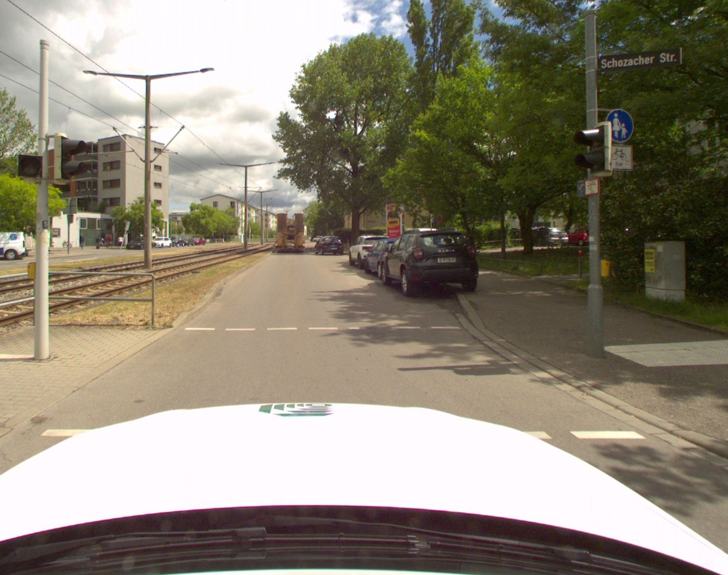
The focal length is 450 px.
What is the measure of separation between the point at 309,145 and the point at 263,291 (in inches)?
1204

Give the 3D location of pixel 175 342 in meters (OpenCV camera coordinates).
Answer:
(-2.83, 0.82, 6.42)

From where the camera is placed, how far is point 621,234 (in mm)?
9688

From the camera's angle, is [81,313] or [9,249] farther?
[9,249]

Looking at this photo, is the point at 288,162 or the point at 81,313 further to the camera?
the point at 288,162

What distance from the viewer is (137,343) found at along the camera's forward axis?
615cm

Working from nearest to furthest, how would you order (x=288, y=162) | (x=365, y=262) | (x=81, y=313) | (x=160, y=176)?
(x=81, y=313)
(x=365, y=262)
(x=288, y=162)
(x=160, y=176)

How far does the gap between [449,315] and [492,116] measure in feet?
16.1

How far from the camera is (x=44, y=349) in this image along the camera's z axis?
5120 mm

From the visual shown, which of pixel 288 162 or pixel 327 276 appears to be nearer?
pixel 327 276

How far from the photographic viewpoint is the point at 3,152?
45862 mm

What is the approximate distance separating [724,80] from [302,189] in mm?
39606

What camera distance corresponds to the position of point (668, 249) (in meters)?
8.98

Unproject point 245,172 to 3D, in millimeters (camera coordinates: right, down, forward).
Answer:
(-13789, -13030, 49208)

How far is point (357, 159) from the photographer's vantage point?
45.0 metres

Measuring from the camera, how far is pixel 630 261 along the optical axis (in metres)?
9.87

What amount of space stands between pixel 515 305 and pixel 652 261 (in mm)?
2501

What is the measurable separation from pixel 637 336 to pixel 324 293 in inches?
278

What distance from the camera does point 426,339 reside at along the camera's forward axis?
7013mm

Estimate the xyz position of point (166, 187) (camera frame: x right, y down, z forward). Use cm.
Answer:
(-3449, -1698, 7203)

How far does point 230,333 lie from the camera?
7.26 m

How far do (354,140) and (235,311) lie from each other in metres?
34.1

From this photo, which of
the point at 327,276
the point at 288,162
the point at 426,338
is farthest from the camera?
the point at 288,162
